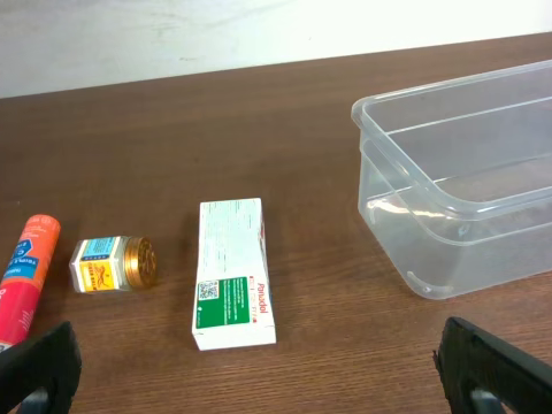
<question>From this vantage point, how far off is the white-and-green carton at x=234, y=314? In mm, please.</question>
<answer>The range from the camera to the white-and-green carton at x=234, y=314 is 235 mm.</answer>
<question>The white-and-green carton at x=234, y=314 width? In mm, please.</question>
<answer>To fit around the white-and-green carton at x=234, y=314, the fingers should spread 48 mm.</answer>
